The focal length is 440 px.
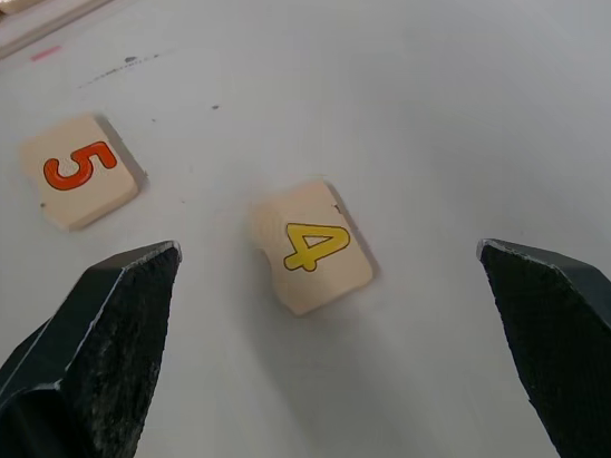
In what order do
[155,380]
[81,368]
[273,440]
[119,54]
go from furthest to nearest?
[119,54], [273,440], [155,380], [81,368]

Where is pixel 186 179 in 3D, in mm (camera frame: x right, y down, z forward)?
(-39, -16, 139)

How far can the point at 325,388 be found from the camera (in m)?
0.12

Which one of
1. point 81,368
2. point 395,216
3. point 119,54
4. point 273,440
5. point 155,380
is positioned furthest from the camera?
point 119,54

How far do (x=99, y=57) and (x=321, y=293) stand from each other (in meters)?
0.12

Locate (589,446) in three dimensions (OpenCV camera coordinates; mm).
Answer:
(44, 34, 69)

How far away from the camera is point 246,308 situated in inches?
4.90

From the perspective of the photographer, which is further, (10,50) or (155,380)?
(10,50)

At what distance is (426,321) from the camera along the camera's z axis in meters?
0.12

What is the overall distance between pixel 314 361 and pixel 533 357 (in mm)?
57

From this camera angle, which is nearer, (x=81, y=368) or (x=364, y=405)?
(x=81, y=368)

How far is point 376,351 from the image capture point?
0.12 m

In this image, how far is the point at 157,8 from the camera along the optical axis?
0.540 ft

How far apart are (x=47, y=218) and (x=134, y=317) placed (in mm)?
82

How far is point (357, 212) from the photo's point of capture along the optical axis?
0.14 meters

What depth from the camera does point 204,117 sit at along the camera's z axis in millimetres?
148

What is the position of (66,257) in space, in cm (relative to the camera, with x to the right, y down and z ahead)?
(-7.4, 0.9, 12.8)

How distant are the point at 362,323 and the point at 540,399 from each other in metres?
0.05

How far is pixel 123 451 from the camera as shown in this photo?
0.07 m

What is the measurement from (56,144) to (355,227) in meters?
0.10

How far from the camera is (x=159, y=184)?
138mm

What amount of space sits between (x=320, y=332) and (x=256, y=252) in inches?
1.20

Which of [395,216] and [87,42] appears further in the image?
[87,42]
